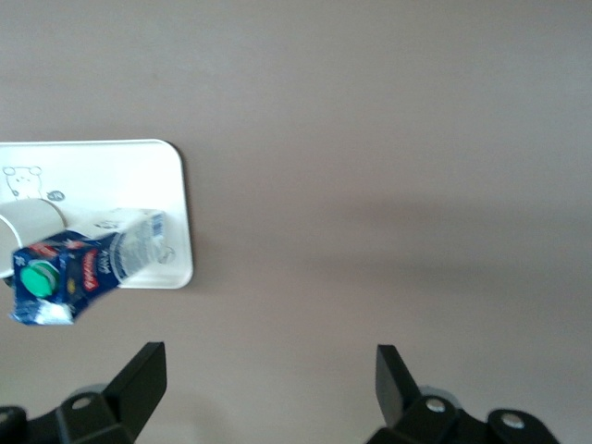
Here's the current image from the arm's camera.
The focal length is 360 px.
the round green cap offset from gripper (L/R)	Left 23 centimeters
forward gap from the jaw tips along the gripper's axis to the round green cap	17 centimeters
